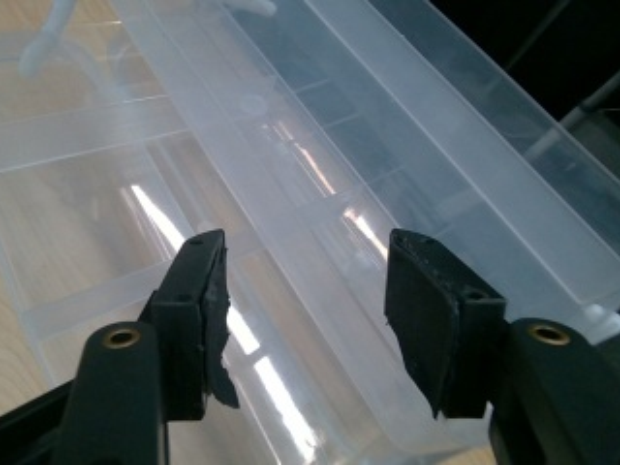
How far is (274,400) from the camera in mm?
284

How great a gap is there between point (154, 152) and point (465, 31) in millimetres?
1870

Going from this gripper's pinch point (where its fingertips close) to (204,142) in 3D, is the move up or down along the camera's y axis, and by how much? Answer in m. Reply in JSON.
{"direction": "up", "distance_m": 0.088}

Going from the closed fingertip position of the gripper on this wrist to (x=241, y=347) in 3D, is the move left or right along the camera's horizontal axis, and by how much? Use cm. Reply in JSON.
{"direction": "left", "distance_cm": 4.7}

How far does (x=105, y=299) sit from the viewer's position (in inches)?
10.90

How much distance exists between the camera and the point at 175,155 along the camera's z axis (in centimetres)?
36.3

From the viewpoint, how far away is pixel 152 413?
5.2 centimetres

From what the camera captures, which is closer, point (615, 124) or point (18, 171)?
point (18, 171)

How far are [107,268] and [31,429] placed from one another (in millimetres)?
254

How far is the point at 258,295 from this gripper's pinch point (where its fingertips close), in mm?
215

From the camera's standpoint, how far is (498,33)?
5.827 ft

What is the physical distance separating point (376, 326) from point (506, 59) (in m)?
1.820

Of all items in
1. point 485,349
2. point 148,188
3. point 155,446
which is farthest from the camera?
point 148,188

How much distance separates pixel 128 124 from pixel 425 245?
34.3 cm

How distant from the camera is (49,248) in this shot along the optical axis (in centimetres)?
28.3

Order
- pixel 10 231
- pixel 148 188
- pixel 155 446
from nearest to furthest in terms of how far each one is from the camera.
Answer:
1. pixel 155 446
2. pixel 10 231
3. pixel 148 188

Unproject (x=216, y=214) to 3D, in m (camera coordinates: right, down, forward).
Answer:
(-0.078, -0.015, 0.345)

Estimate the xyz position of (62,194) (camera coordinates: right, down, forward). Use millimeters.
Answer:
(-191, -29, 308)

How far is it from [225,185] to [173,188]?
4.5 cm

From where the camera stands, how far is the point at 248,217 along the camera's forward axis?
352mm

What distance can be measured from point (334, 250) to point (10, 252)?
24.2 centimetres

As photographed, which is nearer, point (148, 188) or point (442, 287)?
point (442, 287)

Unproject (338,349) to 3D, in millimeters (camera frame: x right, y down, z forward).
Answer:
(20, 88, 317)

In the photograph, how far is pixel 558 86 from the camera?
5.609 feet

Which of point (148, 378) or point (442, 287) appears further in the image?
point (442, 287)

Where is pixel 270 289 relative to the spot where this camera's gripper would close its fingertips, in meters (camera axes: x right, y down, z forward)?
(-0.030, 0.038, 0.214)

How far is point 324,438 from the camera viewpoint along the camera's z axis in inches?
11.13
